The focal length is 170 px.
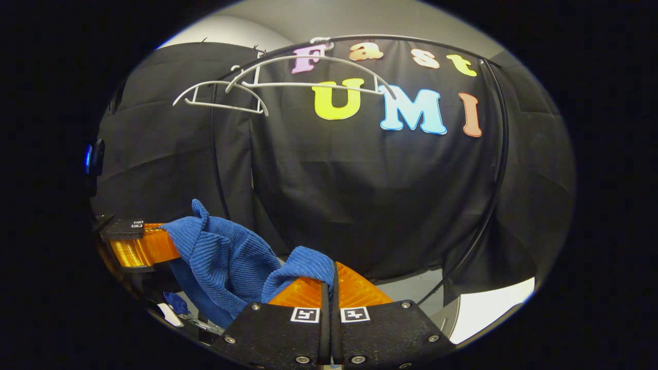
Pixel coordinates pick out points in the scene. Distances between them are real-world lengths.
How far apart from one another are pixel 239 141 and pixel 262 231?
77.2 centimetres

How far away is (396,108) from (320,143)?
1.511ft

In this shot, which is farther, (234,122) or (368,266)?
(368,266)

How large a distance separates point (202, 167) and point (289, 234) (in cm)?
76.8

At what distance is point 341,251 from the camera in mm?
1011

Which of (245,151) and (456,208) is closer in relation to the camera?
(456,208)

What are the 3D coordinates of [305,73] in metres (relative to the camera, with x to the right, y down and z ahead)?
(-0.161, -0.842, 0.798)

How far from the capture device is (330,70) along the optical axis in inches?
29.80

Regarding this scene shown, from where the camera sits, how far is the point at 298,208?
0.993 metres

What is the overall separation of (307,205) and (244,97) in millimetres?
928

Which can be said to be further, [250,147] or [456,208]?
[250,147]

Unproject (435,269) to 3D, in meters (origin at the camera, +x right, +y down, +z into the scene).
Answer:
(0.897, 0.778, 1.025)

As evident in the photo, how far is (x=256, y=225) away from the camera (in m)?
1.112

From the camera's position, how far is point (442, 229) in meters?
0.832

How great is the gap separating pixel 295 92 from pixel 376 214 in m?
0.950

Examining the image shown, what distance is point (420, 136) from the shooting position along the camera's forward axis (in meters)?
0.697

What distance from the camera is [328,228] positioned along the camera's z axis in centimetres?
97.4

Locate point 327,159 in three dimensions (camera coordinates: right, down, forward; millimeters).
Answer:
(-13, -179, 870)

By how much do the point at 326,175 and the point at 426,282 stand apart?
4.079 feet

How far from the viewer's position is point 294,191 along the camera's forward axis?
3.196 ft

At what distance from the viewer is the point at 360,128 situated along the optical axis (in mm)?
782
